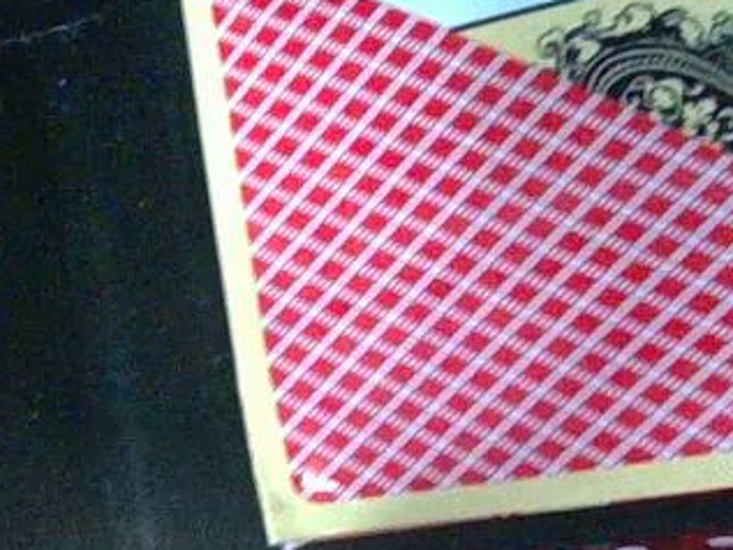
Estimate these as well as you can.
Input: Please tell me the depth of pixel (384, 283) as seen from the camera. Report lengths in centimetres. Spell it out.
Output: Nine centimetres.
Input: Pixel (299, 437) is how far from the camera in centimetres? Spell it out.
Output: Nine centimetres.
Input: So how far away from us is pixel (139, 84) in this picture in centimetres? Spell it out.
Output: Twelve centimetres.
